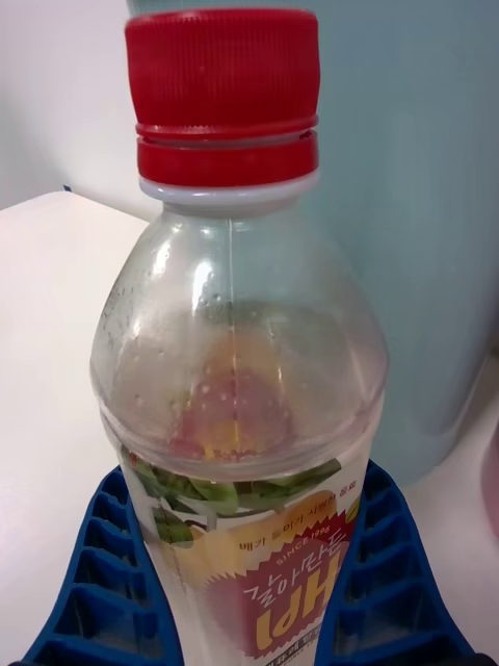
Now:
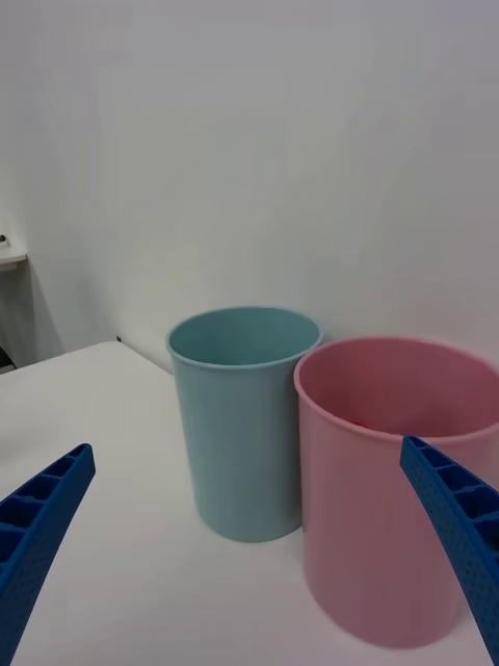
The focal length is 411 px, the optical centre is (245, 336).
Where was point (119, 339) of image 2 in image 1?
[67, 188]
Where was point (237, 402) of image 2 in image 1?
[413, 121]
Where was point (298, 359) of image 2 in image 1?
out of view
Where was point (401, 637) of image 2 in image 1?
out of view
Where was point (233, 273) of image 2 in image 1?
out of view
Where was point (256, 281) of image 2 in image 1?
out of view
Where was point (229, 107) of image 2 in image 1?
out of view
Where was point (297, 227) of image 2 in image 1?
out of view
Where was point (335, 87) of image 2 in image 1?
out of view
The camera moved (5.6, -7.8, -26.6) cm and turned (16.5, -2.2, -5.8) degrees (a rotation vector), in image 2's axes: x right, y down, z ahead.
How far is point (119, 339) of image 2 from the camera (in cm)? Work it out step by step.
In image 1: (67, 188)
Lens distortion: small
With the camera's turn undone = (67, 188) rotated by (-16.5, 2.2, 5.8) degrees = (105, 298)
Shift in y = 298 - 339 = -41 px
Pixels from centre = 298 - 336 = -38 px
Depth = (focal length · move down - pixels from centre · move ahead) / shift = (411 · (-7.8) - (-38) · (-26.6)) / (-41) = (-3205.8 - 1010.8) / (-41) = -4216.6 / (-41) = 102.8 cm
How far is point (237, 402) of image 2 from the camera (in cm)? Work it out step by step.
In image 1: (413, 121)
Lens distortion: small
With the camera's turn undone = (413, 121) rotated by (-16.5, 2.2, 5.8) degrees = (429, 270)
Shift in x = 429 - 237 = 192 px
Pixels from centre = 429 - 245 = 184 px
Depth = (focal length · move right - pixels from centre · move ahead) / shift = (411 · 5.6 - 184 · (-26.6)) / 192 = (2301.6 - (-4894.4)) / 192 = 7196 / 192 = 37.5 cm
